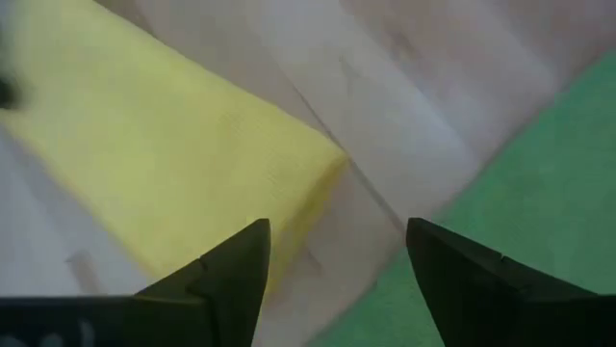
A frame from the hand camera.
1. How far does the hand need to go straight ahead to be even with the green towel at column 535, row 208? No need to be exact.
2 centimetres
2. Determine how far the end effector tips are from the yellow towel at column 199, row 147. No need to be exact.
8 centimetres
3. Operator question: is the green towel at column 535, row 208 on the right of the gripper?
yes
